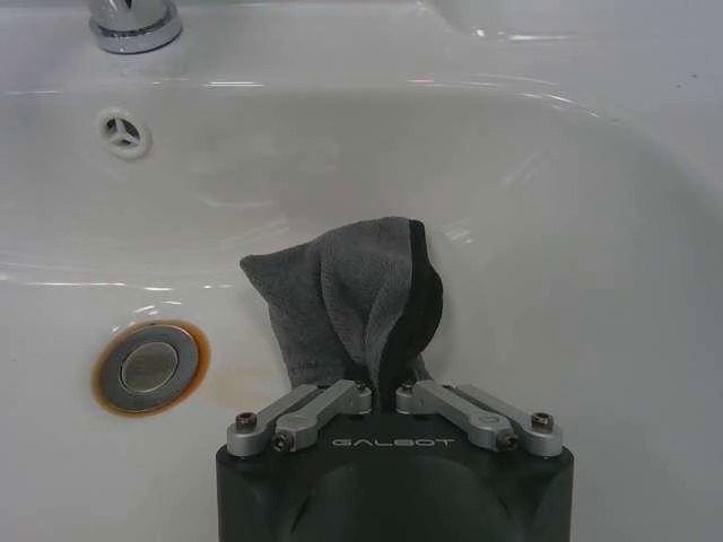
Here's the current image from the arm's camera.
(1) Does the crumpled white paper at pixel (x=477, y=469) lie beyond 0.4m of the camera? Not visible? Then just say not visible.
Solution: not visible
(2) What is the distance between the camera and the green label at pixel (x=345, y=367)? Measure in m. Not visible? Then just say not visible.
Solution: not visible
